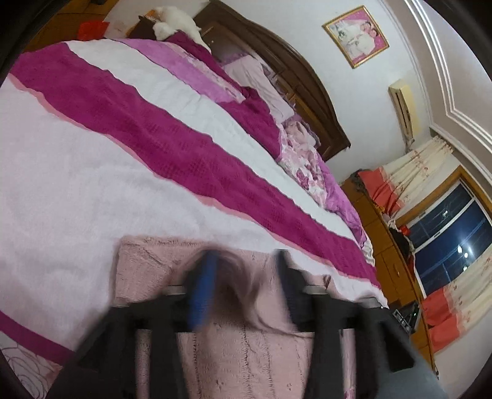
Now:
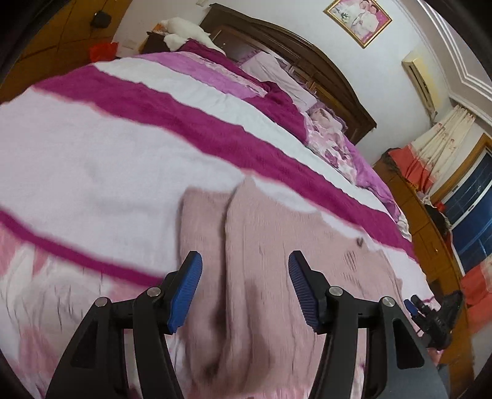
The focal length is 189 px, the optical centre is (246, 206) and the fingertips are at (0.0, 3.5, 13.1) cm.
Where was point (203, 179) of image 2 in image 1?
[150, 213]
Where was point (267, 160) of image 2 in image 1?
[233, 182]
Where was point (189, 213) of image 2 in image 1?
[125, 274]
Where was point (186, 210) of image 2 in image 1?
[121, 270]
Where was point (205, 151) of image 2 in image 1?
[157, 171]
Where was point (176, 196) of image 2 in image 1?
[112, 243]
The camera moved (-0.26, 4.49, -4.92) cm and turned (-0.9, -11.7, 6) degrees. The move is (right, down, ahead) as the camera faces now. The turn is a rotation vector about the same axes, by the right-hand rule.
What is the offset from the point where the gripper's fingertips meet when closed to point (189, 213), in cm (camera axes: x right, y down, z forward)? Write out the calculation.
Match in image 1: (125, 274)
Lens distortion: too large to triangulate
Estimated depth ~ 16.4 cm
Right of the camera ~ -5.1 cm
Down from the camera ~ 0.6 cm
From the fingertips = (right, down, depth) - fingertips = (-5.1, 0.6, 16.4) - (0.0, 3.5, 13.1) = (-5.1, -2.9, 3.3) cm
Between the fingers? no
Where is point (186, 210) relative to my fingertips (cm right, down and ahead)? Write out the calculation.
Match in image 1: (121, 270)
Lens distortion: too large to triangulate
Estimated depth ~ 16.5 cm
Right of the camera ~ -5.4 cm
Down from the camera ~ 0.3 cm
From the fingertips = (right, down, depth) - fingertips = (-5.4, 0.3, 16.5) - (0.0, 3.5, 13.1) = (-5.4, -3.2, 3.4) cm
Between the fingers? no
